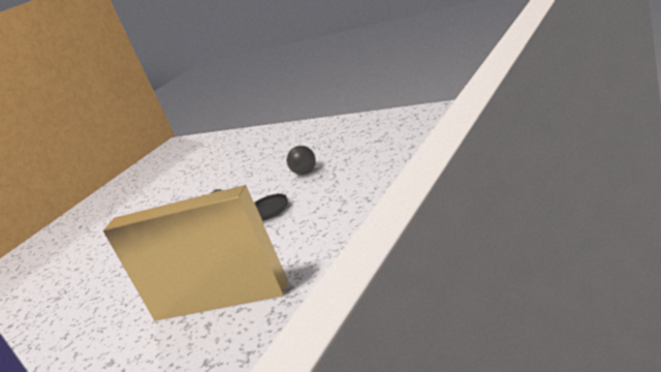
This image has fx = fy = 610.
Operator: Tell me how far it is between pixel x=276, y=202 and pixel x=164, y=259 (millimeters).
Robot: 284 mm
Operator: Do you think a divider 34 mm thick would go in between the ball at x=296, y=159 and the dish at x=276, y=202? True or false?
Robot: true
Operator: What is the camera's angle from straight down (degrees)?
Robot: 66°
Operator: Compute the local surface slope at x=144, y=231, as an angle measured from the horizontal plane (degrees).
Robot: 90°
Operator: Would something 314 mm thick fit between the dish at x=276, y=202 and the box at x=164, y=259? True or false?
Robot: false
